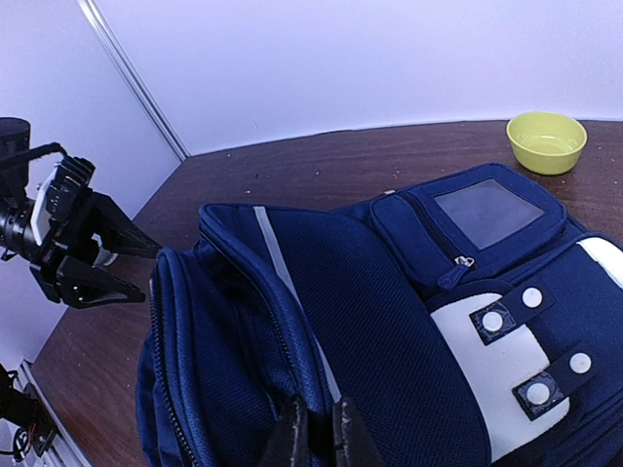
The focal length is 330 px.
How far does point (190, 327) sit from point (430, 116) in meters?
0.596

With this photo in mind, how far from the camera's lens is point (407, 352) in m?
0.167

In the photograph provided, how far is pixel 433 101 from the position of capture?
54.8cm

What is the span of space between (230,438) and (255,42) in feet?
2.231

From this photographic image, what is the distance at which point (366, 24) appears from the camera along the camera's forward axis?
488 millimetres

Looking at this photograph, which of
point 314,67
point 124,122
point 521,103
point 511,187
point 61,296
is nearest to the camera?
point 61,296

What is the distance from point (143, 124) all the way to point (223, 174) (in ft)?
1.136

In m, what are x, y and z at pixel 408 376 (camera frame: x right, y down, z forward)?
(0.050, 0.074, 0.154)

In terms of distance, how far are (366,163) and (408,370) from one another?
0.419 meters

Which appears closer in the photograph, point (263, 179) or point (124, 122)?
point (263, 179)

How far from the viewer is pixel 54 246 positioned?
8.74 inches

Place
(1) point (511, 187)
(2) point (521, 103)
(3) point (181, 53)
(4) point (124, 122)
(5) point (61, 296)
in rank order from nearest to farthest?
(5) point (61, 296)
(1) point (511, 187)
(2) point (521, 103)
(3) point (181, 53)
(4) point (124, 122)

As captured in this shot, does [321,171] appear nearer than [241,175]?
Yes

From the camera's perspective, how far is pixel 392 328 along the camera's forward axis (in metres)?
0.177

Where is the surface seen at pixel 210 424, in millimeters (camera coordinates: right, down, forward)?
(-29, 55, 82)

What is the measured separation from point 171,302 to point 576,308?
0.796 ft

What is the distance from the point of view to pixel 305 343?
0.095 metres

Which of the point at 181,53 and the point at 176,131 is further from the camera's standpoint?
the point at 176,131

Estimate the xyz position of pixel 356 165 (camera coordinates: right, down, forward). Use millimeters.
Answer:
(74, -113, 538)

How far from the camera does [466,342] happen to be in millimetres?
199

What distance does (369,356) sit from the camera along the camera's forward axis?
158 millimetres

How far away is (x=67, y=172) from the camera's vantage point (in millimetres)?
185

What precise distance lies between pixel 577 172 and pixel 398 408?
413 millimetres
